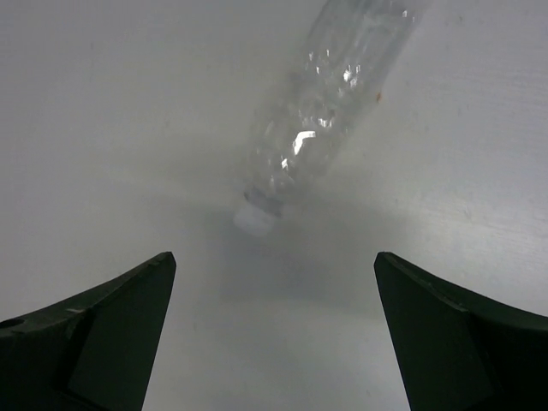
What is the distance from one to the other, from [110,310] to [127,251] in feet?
0.852

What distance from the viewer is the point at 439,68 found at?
258 mm

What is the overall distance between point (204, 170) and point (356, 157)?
0.449ft

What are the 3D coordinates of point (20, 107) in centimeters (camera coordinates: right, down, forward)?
(-28.9, -11.2, 37.3)

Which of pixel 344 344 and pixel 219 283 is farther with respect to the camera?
pixel 219 283

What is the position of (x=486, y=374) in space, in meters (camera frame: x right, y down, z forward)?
(0.044, 0.035, 0.070)

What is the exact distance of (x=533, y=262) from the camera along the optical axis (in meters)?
0.239

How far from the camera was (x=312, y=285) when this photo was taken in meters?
0.281

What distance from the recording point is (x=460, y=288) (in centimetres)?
9.8

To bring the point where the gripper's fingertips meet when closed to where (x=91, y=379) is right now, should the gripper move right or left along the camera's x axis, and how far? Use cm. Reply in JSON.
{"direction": "left", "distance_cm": 4.5}

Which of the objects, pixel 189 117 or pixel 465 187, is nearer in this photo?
pixel 465 187

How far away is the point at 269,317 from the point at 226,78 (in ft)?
0.710

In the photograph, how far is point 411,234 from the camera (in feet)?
0.856

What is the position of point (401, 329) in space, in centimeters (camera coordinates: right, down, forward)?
(4.4, 4.3, 11.9)

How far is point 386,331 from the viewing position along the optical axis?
26.5 centimetres

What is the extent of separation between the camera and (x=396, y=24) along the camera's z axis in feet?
0.874

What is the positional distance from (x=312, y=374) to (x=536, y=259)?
19.2 centimetres

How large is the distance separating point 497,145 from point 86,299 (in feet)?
0.899

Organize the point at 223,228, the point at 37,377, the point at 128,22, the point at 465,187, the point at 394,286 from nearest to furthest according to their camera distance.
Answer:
the point at 37,377, the point at 394,286, the point at 465,187, the point at 223,228, the point at 128,22

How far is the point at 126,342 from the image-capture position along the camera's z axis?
10.3cm

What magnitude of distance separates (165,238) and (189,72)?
0.520ft

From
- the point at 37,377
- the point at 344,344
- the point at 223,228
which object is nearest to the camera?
the point at 37,377

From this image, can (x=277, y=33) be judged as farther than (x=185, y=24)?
No

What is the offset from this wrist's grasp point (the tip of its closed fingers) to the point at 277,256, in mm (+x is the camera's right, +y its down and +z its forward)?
(2, 18, 141)

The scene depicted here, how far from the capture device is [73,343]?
0.253 feet

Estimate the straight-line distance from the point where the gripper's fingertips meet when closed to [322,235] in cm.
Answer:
13.7

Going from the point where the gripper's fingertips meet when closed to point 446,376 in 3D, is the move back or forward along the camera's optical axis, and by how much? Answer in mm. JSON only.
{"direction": "back", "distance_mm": 61}
